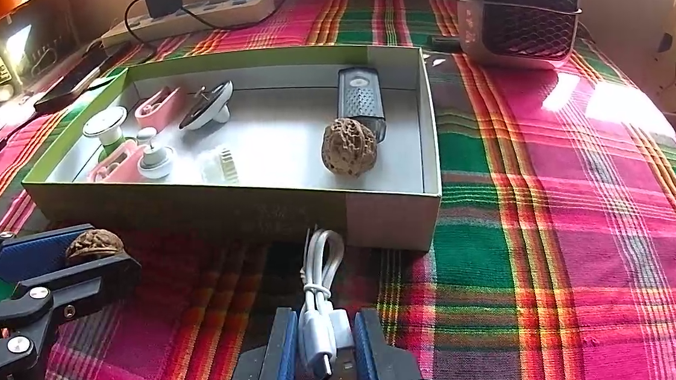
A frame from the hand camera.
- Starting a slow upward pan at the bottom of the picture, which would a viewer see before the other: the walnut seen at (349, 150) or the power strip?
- The walnut
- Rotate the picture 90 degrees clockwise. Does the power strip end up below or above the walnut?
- Above
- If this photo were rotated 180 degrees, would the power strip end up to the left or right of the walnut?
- Right
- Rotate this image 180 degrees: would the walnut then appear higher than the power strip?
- Yes
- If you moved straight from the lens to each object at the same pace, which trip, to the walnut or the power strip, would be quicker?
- The walnut
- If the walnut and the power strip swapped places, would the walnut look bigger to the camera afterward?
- No
